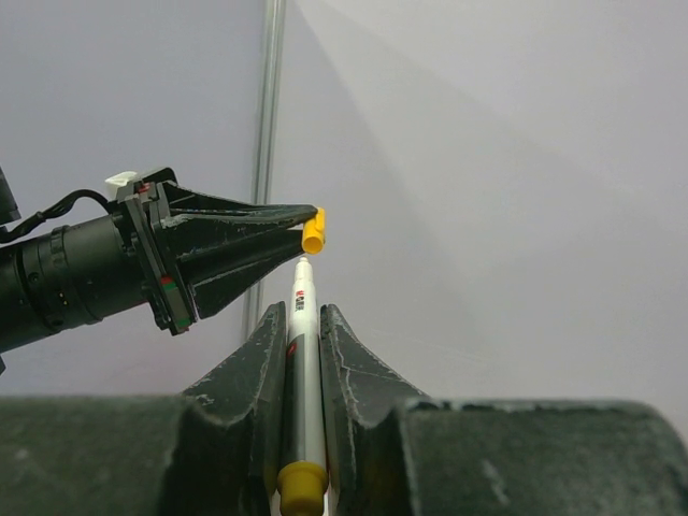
Q: What is the depth value of the spot at pixel (20, 86)? Roughly is fine. Spell it out.
A: fifty-eight centimetres
Q: For the spot at pixel (636, 263) and the spot at pixel (28, 442), which is farther from the camera?
A: the spot at pixel (636, 263)
Q: Is it more than 50 centimetres from the camera to the spot at pixel (352, 258)? Yes or no?
A: yes
Q: How far does the camera sit from the spot at pixel (453, 314)? Roughly is fine. Spell it out.
A: eighty centimetres
Q: Q: distance between the spot at pixel (653, 305) and the spot at pixel (593, 192)? Roughly is fine. Spell it out.
A: seventeen centimetres
